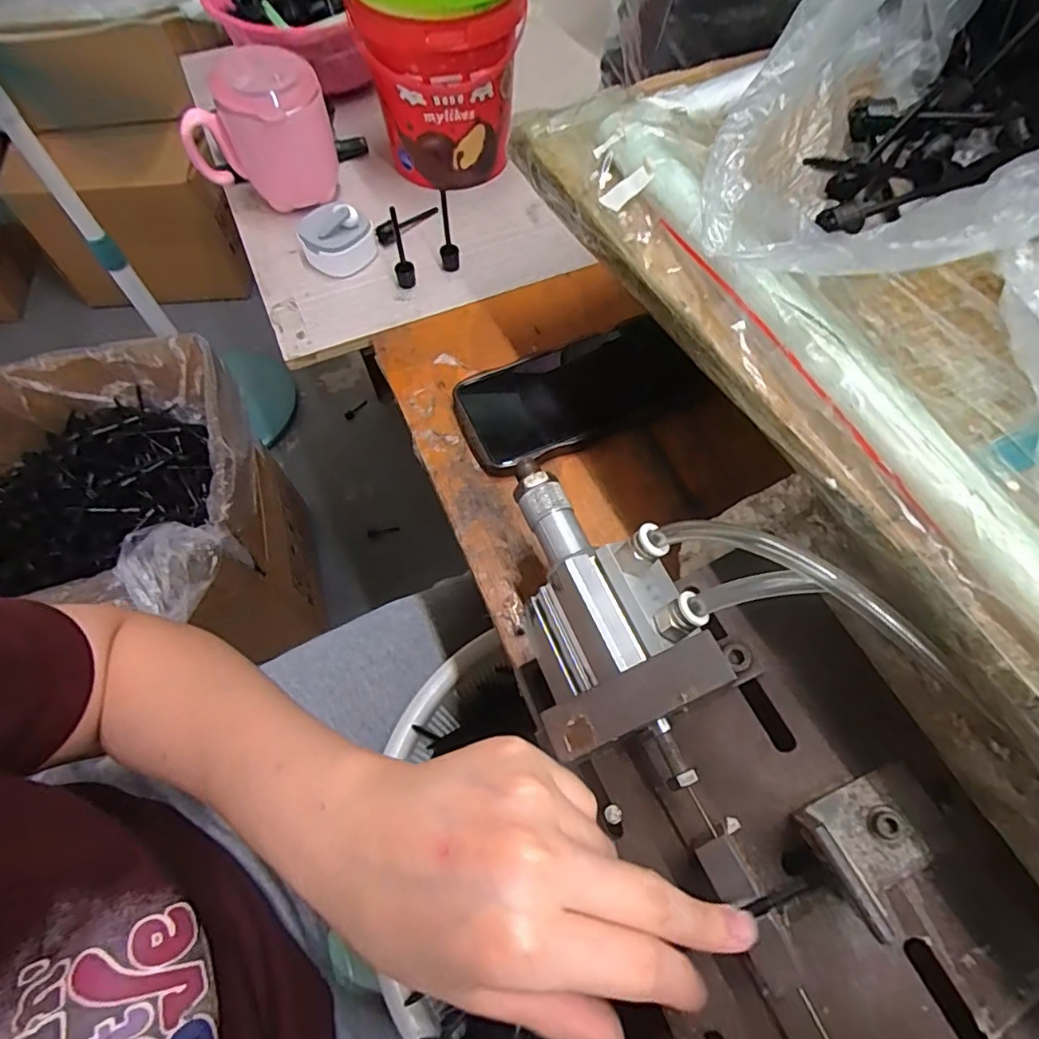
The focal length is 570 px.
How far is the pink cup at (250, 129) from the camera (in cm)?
47.3
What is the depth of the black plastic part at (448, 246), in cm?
44.6
